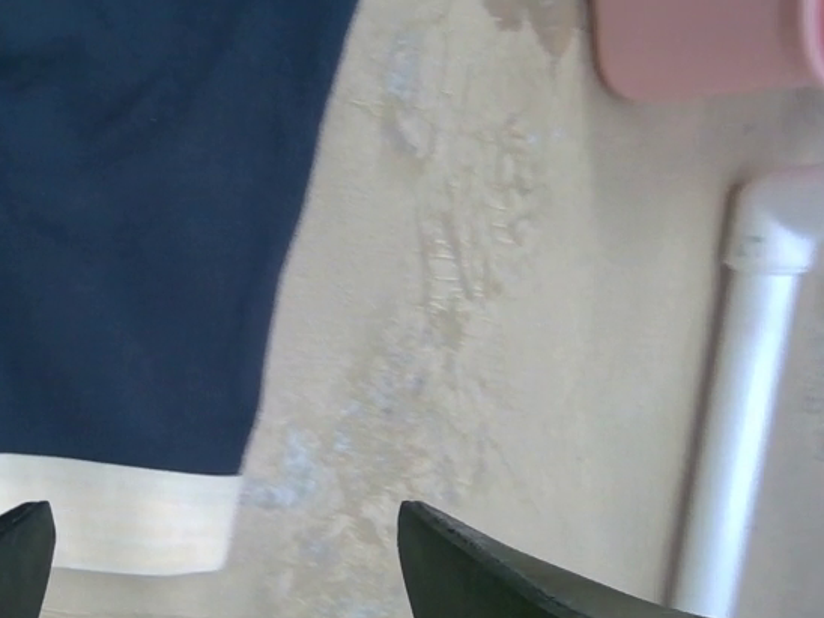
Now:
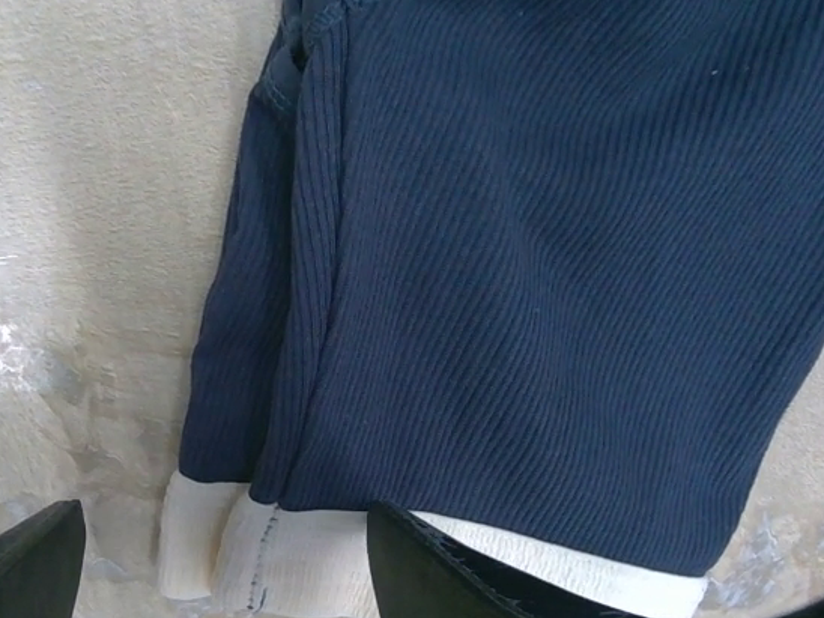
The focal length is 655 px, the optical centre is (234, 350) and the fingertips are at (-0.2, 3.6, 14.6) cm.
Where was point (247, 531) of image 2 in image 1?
out of view
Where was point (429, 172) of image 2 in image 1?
out of view
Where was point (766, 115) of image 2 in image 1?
[187, 147]
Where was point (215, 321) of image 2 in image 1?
out of view
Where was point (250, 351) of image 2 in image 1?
out of view
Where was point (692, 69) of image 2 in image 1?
[134, 118]
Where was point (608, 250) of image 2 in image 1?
[102, 242]
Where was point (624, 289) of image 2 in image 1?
[121, 269]
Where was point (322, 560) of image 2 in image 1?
out of view
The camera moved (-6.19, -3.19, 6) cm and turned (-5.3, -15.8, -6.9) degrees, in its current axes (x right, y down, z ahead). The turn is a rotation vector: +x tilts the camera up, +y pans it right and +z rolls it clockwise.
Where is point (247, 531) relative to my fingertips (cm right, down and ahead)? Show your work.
In image 1: out of view, so can't triangulate
Depth ≈ 15.6 cm
Right of the camera = (x - centre x) * depth / focal length = (247 - 234) * 15.6 / 655 = 0.3 cm
Down from the camera = (y - centre y) * depth / focal length = (531 - 350) * 15.6 / 655 = 4.3 cm
From the fingertips = (right, down, depth) - fingertips = (0.3, 4.3, 15.6) - (-0.2, 3.6, 14.6) = (0.5, 0.7, 1.0) cm
If I closed now, would that point be between the fingertips? maybe
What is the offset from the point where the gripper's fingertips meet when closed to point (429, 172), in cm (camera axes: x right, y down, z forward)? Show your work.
In image 1: out of view, so can't triangulate
Depth ≈ 13.0 cm
Right of the camera = (x - centre x) * depth / focal length = (429 - 234) * 13.0 / 655 = 3.9 cm
Down from the camera = (y - centre y) * depth / focal length = (172 - 350) * 13.0 / 655 = -3.5 cm
From the fingertips = (right, down, depth) - fingertips = (3.9, -3.5, 13.0) - (-0.2, 3.6, 14.6) = (4.1, -7.1, -1.6) cm
If I closed now, would that point be between the fingertips? no
